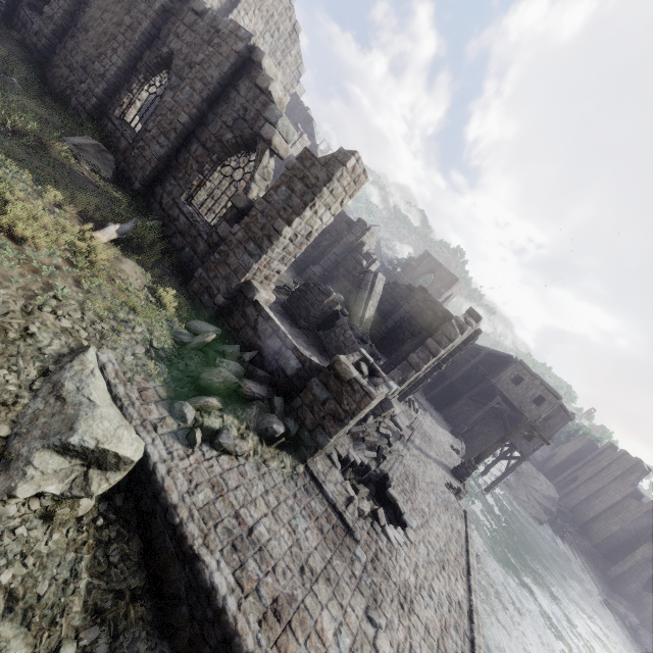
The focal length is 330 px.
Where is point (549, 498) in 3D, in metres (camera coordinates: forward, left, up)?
(42.88, -29.28, -22.58)

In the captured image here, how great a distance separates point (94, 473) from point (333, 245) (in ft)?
70.1

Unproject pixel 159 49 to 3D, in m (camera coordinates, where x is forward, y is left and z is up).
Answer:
(11.59, 5.92, 9.84)

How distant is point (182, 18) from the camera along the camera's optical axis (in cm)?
1132

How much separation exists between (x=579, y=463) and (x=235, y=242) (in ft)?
236

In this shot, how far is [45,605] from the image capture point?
11.5 ft

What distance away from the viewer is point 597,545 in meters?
39.6

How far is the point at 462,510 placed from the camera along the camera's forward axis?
14.3m

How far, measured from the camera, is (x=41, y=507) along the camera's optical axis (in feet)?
12.5

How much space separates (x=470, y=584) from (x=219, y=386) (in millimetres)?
9412

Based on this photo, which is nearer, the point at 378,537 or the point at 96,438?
the point at 96,438

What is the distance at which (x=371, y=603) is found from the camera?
20.2 feet

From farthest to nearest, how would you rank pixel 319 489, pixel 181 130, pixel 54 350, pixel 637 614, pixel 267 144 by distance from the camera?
pixel 637 614 > pixel 181 130 > pixel 267 144 > pixel 319 489 > pixel 54 350

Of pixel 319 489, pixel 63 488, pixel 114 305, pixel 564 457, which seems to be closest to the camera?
pixel 63 488

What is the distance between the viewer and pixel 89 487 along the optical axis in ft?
13.3

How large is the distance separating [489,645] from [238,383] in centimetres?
1354

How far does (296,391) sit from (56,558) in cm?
516

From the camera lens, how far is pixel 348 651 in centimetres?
504

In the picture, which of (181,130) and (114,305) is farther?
(181,130)

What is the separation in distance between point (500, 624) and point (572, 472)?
5737cm

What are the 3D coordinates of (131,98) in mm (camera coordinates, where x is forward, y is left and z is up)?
(12219, 7312, 8534)

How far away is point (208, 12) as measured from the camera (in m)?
10.9

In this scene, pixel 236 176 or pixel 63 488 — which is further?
pixel 236 176
